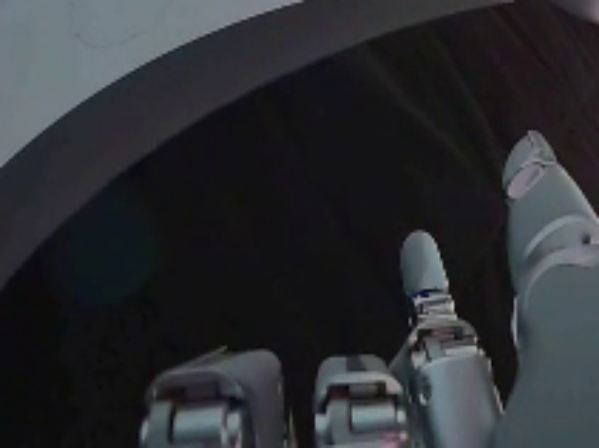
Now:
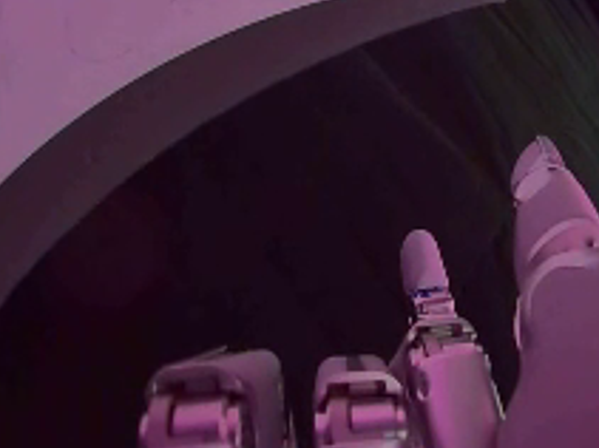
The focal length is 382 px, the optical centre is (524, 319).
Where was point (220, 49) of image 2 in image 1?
[226, 40]
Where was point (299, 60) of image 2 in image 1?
[306, 54]
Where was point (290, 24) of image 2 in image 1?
[298, 17]
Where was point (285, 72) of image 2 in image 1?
[291, 65]
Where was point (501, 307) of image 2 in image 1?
[499, 308]
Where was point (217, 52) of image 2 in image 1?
[223, 42]
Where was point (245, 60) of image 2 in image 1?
[252, 52]
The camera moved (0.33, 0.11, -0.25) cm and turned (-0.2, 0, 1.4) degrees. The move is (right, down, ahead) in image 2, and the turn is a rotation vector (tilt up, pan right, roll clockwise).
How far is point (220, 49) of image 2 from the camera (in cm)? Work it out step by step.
In image 1: (226, 40)
Lens distortion: too large to triangulate
Depth ≈ 18.9 cm
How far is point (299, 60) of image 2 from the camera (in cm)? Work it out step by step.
In image 1: (306, 54)
Lens distortion: too large to triangulate
Depth ≈ 29.6 cm
